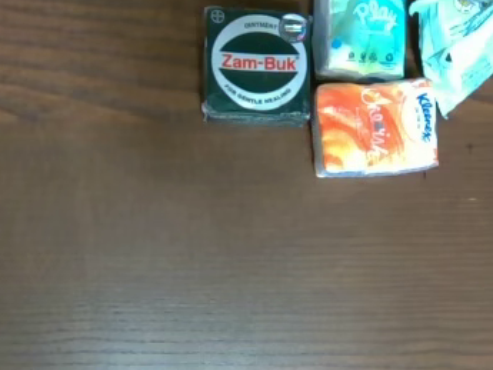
Input: To set a cup down as far from the teal pouch seen at 482,15 as possible, which side of the image should it go on, right or left?
Output: left
Input: In which direction, leftward or rightward from the camera, would a sideways sweep of the teal tissue pack seen at 359,13 bring it into contact with the teal pouch seen at 482,15?
Output: rightward
Input: If I pad the canvas so the teal tissue pack seen at 359,13 ends up centred, which side needs no padding, left or right?
Output: left
